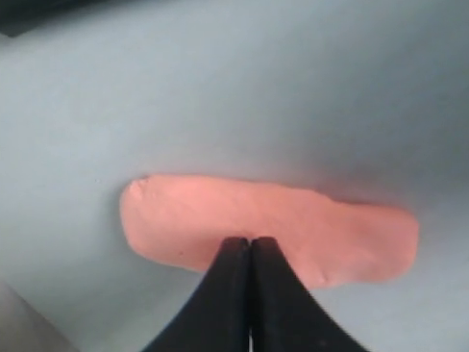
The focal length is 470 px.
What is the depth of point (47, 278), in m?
0.170
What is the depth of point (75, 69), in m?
0.135
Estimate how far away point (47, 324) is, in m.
0.178
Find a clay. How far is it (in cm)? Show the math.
Position in the image: (177, 217)
Opposite edges: (121, 210), (415, 254)
Apparent size = √((415 - 121)² + (254 - 210)²) = 297 px
True size ≈ 8.2 cm
Depth = focal length × true size / apparent size = 470 × 8.2 / 297 = 13.0 cm
